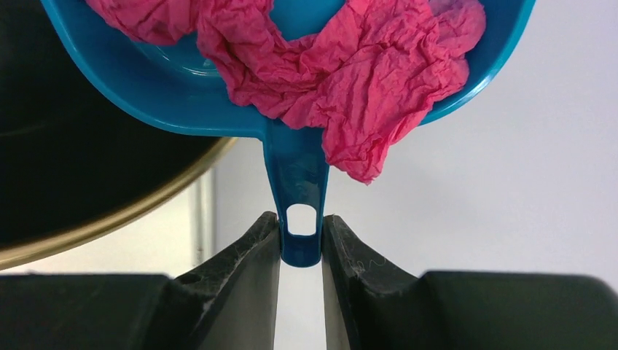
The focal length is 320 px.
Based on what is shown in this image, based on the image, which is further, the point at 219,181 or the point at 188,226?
the point at 219,181

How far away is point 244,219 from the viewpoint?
44.1 centimetres

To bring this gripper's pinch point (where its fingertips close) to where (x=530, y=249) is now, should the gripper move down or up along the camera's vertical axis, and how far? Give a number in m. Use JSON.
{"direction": "down", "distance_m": 0.046}

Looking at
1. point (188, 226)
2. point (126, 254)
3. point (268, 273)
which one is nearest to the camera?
point (268, 273)

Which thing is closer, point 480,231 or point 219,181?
point 480,231

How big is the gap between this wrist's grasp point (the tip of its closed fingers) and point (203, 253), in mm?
349

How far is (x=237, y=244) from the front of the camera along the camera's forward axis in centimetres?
9.7

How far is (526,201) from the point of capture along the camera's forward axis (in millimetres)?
262

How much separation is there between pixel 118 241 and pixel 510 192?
405 mm

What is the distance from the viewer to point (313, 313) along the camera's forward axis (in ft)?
1.224

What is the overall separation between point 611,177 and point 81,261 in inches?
19.32

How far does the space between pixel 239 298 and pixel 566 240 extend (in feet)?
0.979

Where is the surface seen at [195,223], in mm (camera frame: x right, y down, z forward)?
(-151, 66, 429)

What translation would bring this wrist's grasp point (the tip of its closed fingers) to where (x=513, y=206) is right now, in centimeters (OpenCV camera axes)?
(17.9, 0.9, 11.7)

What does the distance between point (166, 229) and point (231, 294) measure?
0.383 metres

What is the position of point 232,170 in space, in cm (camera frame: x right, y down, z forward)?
(-10.2, -0.5, 43.5)

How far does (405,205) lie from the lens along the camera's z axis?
305 millimetres

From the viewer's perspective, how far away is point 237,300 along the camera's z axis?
0.062 m

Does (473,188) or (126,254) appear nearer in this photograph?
(473,188)

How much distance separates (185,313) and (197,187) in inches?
15.72

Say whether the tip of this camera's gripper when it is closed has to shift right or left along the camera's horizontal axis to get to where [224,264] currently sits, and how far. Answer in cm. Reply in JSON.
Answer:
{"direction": "left", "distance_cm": 1.8}

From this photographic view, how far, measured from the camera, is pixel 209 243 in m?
0.460

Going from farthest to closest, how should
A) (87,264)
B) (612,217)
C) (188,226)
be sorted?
1. (188,226)
2. (87,264)
3. (612,217)

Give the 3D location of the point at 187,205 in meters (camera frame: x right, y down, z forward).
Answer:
(-0.156, 0.040, 0.415)

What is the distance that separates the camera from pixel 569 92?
0.759 feet

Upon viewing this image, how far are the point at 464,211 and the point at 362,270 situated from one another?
245mm

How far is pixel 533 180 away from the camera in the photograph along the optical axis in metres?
0.255
